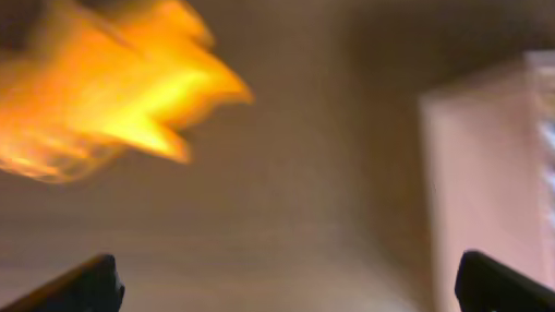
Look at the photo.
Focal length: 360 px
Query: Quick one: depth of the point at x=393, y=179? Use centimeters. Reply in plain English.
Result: The depth of the point at x=393, y=179 is 26.7 centimeters.
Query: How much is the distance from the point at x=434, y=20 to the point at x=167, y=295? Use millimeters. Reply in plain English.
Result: The vector from the point at x=434, y=20 to the point at x=167, y=295 has a length of 290 millimeters.
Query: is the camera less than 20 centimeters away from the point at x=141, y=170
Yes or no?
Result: No.
